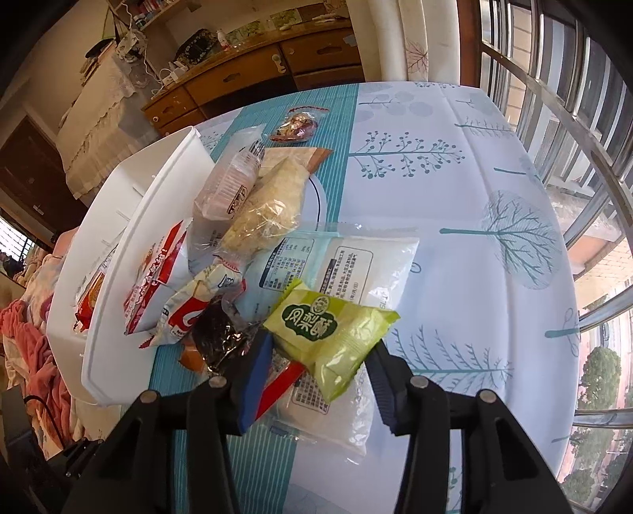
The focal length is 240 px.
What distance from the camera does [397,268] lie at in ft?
0.496

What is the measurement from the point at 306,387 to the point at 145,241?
185 mm

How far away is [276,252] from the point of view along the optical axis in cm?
17.7

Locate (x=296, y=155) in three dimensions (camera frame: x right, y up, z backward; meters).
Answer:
(-0.023, 0.128, -0.243)

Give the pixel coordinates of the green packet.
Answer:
[330,334]

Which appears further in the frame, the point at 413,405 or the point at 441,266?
the point at 441,266

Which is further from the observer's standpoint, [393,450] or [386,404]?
[393,450]

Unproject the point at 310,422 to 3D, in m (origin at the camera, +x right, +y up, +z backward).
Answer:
(-0.004, -0.091, -0.128)

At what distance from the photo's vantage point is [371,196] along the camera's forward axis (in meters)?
0.210

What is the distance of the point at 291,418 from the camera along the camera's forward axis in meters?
0.132

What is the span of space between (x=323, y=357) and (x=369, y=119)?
0.293 meters

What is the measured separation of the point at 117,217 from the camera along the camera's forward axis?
1.025ft

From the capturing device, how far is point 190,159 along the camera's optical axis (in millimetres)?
212

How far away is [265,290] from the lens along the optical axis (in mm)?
165

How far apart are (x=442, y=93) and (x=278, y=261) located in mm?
360

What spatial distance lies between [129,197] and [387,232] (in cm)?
43.5

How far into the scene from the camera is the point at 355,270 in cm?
15.2

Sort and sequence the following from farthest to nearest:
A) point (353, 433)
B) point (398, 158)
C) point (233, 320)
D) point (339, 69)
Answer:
point (339, 69) → point (398, 158) → point (233, 320) → point (353, 433)
